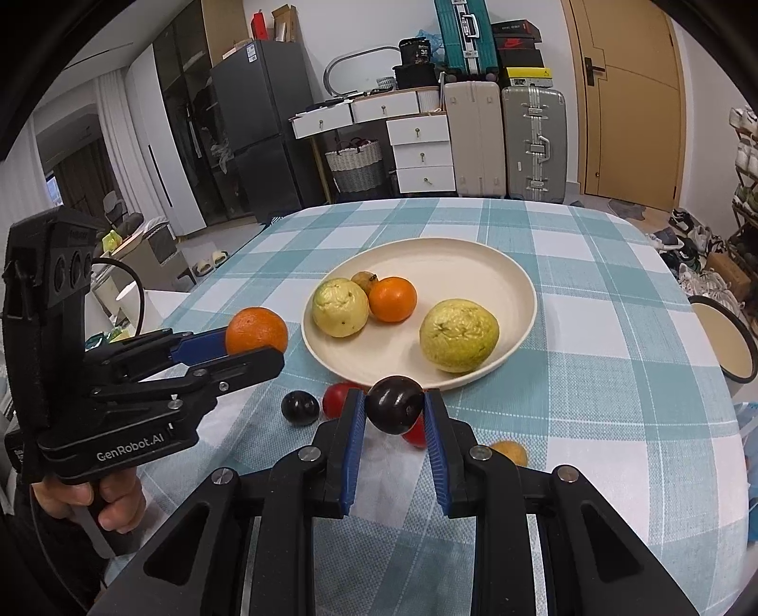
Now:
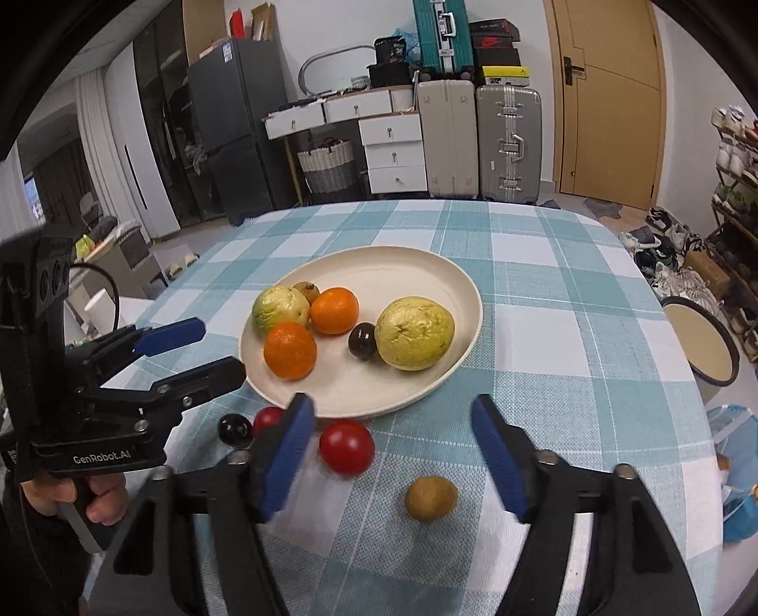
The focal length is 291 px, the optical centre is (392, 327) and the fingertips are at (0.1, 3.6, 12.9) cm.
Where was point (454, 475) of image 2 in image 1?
[520, 443]
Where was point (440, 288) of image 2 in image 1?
[494, 278]
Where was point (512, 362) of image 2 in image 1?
[562, 344]
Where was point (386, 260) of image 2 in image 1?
[439, 251]
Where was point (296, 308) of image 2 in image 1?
[355, 296]
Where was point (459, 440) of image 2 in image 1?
[521, 413]
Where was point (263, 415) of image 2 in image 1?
[333, 390]
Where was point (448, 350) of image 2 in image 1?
[497, 344]
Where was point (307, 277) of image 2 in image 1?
[362, 267]
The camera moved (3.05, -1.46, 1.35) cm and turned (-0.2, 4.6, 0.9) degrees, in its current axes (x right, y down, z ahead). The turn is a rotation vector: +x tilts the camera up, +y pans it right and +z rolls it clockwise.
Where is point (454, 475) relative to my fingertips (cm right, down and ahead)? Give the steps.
In image 1: (520, 443)
Lens distortion: too large to triangulate
Estimated depth ≈ 14.6 cm
Right of the camera ≈ 3.4 cm
Down from the camera ≈ 8.3 cm
Offset = (right, down, depth) - fingertips = (3.4, 8.3, 14.6) - (0.1, 3.6, 12.9) = (3.3, 4.7, 1.7) cm
Would closing now pinch that exact spot? no
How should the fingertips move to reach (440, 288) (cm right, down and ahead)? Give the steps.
In image 1: (494, 278)
Lens distortion: too large to triangulate
Estimated depth ≈ 25.9 cm
Right of the camera = (x - centre x) × depth / focal length = (440 - 392) × 25.9 / 291 = 4.3 cm
Down from the camera = (y - centre y) × depth / focal length = (288 - 327) × 25.9 / 291 = -3.5 cm
Offset = (right, down, depth) - fingertips = (4.3, -3.5, 25.9) - (0.1, 3.6, 12.9) = (4.2, -7.1, 13.0) cm
Would closing now pinch that exact spot? no
